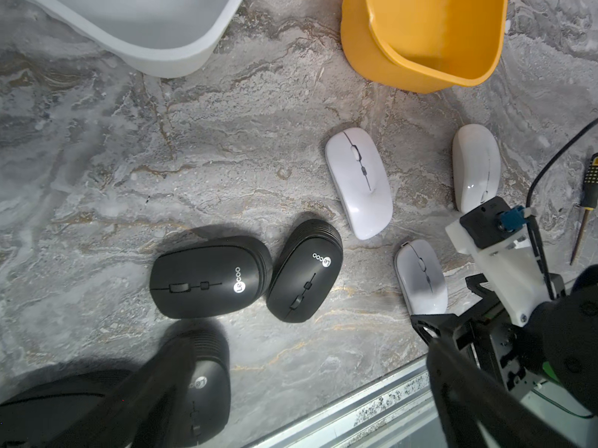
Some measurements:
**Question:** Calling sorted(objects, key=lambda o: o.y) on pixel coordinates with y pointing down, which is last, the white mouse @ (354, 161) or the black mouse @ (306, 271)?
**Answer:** The black mouse.

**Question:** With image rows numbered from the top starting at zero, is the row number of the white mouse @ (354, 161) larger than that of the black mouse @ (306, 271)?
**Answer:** No.

